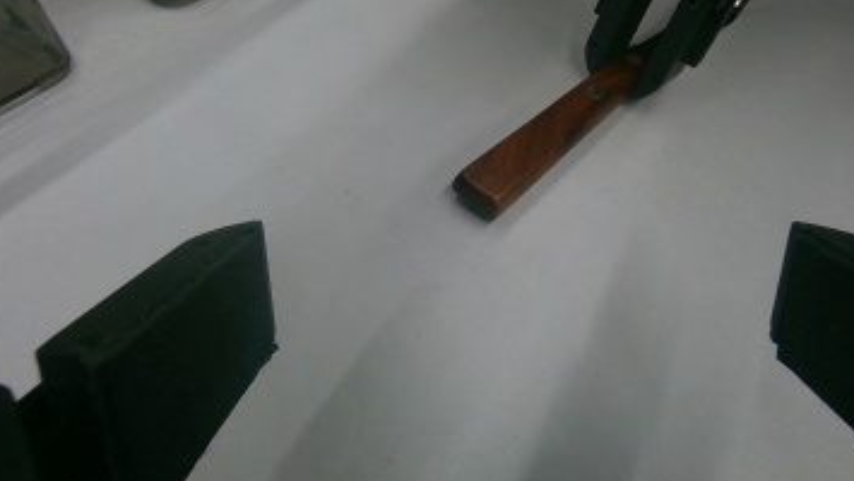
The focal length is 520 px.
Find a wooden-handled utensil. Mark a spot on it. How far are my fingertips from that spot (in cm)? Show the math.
Where the fingertips would meet: pixel (518, 238), depth ≈ 11.4 cm
Wooden-handled utensil: pixel (542, 138), depth ≈ 16.1 cm
Ahead = object depth - fingertip depth = 16.1 - 11.4 = 4.7 cm
Right of the fingertips ≈ 1.1 cm
Down from the fingertips ≈ -2.8 cm
Straight-line distance = √(ahead² + right² + down²) = √(4.7² + 1.1² + (-2.8)²) = 5.6 cm
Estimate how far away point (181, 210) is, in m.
0.139
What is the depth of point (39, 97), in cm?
15.5
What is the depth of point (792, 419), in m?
0.127
